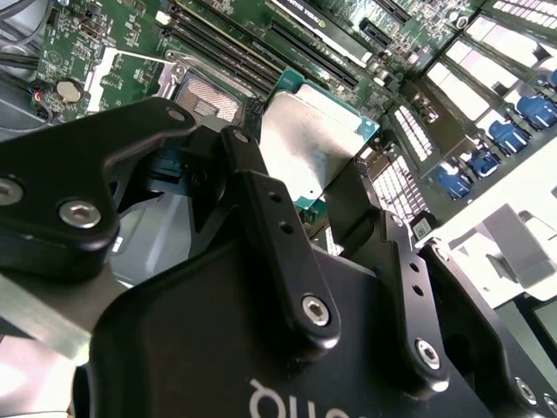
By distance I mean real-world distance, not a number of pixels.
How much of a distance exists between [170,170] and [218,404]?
0.235 feet

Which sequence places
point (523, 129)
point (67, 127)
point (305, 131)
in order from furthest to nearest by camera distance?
point (523, 129) > point (305, 131) > point (67, 127)

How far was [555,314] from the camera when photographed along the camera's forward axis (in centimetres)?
132.8

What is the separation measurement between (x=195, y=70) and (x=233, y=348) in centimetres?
28.5

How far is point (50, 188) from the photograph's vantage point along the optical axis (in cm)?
6.5

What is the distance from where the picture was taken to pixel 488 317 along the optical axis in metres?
0.104

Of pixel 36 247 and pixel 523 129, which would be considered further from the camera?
pixel 523 129

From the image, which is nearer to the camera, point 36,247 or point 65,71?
point 36,247

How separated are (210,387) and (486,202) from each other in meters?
0.198

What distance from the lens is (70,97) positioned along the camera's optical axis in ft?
1.029

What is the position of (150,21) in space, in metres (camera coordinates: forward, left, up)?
(0.277, 0.102, 0.151)

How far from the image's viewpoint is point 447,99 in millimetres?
255

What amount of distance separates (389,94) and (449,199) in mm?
127

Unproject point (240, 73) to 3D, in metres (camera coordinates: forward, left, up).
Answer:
(0.301, 0.031, 0.117)

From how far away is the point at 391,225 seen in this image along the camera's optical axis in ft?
0.397

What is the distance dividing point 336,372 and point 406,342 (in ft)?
0.058

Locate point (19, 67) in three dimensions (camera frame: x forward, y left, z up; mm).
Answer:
(311, 234, 128)

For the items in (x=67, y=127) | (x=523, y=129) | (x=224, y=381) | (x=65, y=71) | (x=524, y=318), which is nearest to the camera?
(x=224, y=381)

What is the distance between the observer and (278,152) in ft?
0.497

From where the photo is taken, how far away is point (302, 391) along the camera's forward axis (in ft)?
0.202

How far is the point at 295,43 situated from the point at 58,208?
0.869ft

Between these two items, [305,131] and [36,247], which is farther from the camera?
[305,131]

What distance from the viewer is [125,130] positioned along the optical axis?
90 millimetres
